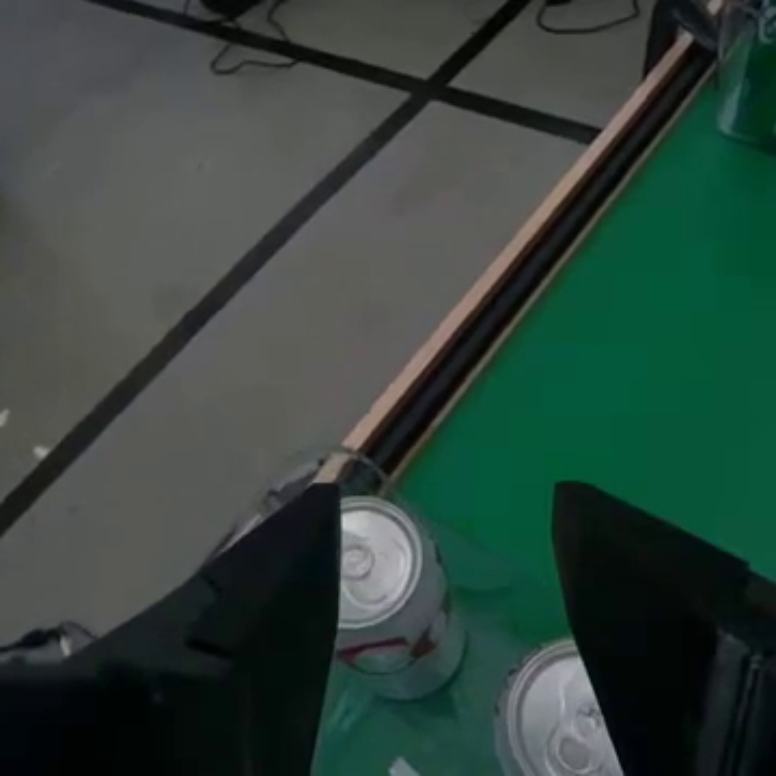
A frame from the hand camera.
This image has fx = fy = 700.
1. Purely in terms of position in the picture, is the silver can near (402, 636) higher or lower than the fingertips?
Lower.
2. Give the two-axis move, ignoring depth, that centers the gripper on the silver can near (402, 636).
0.00 metres to the left and 0.12 metres down.
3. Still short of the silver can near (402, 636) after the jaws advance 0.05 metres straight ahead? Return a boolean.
True
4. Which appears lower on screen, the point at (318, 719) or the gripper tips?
The point at (318, 719).
